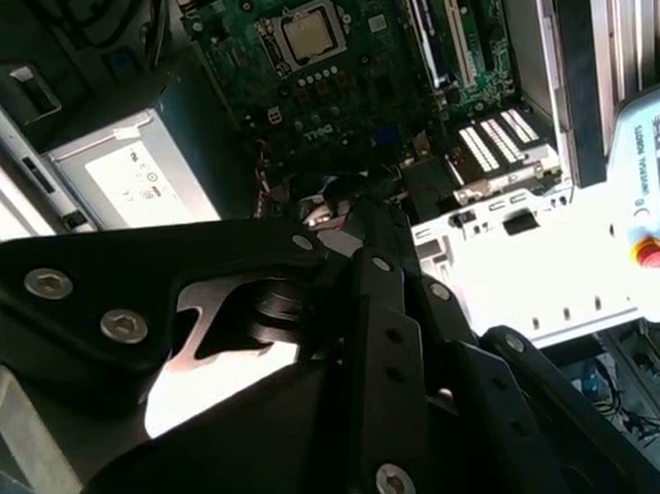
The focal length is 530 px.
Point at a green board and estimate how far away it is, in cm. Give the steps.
Position in the image: (340, 107)
Edge pixels: (216, 81), (504, 29)
Apparent span = √((504 − 216)² + (81 − 29)²) = 293 px
Actual span ≈ 25.0 cm
Depth = focal length × actual span ÷ apparent span = 530 × 25.0 ÷ 293 = 45.2 cm
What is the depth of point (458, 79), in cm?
46.1
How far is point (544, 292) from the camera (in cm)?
64.3
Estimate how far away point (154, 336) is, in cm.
7.5
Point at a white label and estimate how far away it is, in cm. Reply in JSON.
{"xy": [130, 177], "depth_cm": 34.9}
